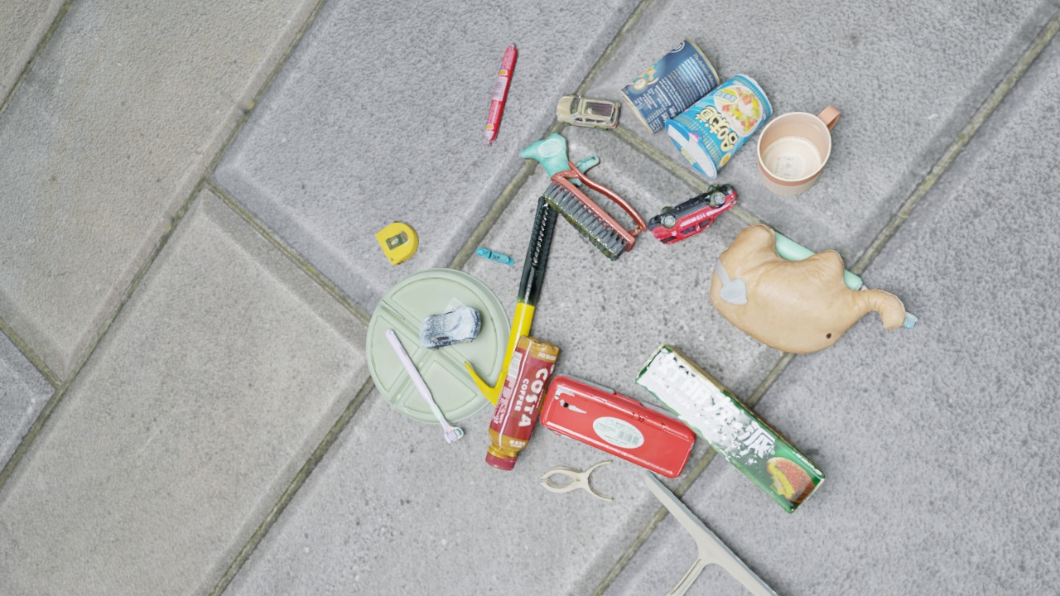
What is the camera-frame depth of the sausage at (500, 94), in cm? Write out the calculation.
Edge pixels: (512, 44), (487, 143)
True span parallel to the image plane ≈ 14.8 cm
Span in the image = √((512 - 487)² + (143 - 44)²) = 102 px
Focal length ≈ 760 px
Distance = focal length × true span / span in the image = 760 × 14.8 / 102 = 110.3 cm
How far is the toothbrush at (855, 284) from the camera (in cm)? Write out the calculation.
Edge pixels: (775, 240), (917, 322)
True span parallel to the image plane ≈ 20.6 cm
Span in the image = √((917 - 775)² + (322 - 240)²) = 164 px
Distance = focal length × true span / span in the image = 760 × 20.6 / 164 = 95.5 cm
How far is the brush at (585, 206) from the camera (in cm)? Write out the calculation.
Edge pixels: (556, 173), (634, 245)
True span parallel to the image plane ≈ 14.4 cm
Span in the image = √((634 - 556)² + (245 - 173)²) = 106 px
Distance = focal length × true span / span in the image = 760 × 14.4 / 106 = 103.2 cm
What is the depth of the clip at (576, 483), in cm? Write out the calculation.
Edge pixels: (540, 477), (613, 499)
True span parallel to the image plane ≈ 10.2 cm
Span in the image = √((613 - 540)² + (499 - 477)²) = 76 px
Distance = focal length × true span / span in the image = 760 × 10.2 / 76 = 102.0 cm
